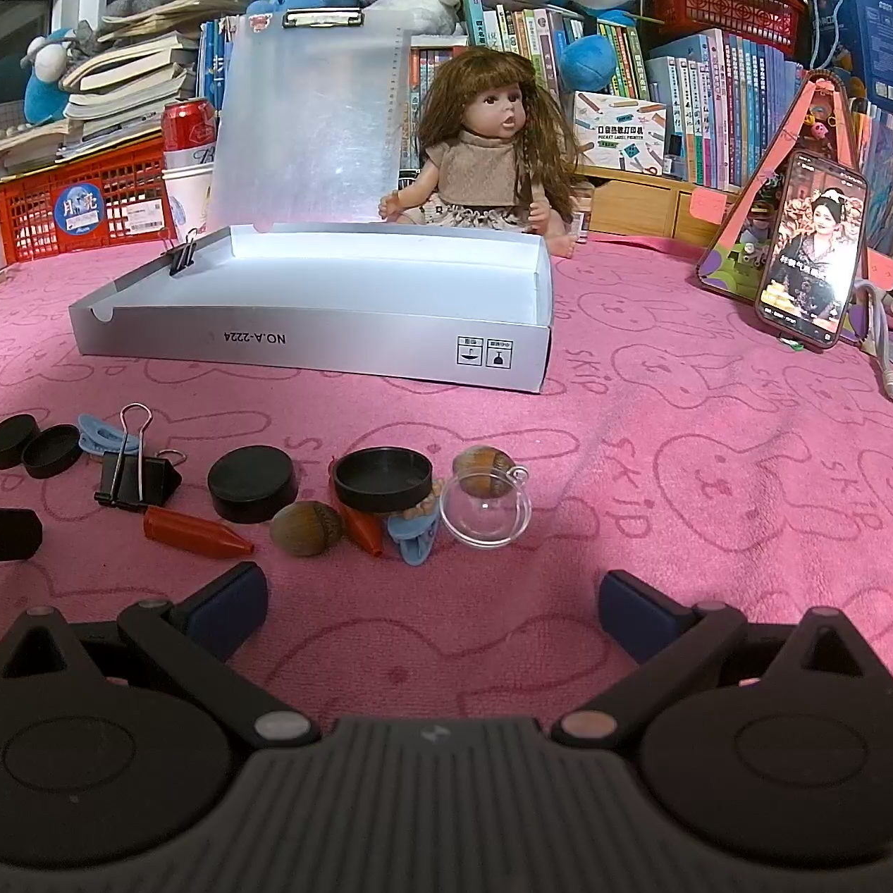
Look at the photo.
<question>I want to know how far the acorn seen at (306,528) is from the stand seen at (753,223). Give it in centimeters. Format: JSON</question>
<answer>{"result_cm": 46.9}</answer>
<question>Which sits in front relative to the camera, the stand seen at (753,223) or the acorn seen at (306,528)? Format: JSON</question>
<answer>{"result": "acorn"}</answer>
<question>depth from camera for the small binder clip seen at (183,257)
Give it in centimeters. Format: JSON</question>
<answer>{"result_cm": 38.6}</answer>
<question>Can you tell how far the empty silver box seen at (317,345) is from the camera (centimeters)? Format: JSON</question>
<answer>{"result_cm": 26.0}</answer>
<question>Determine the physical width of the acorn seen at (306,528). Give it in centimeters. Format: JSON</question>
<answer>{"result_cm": 2.3}</answer>
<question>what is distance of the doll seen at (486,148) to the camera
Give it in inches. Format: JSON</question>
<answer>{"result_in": 19.2}</answer>
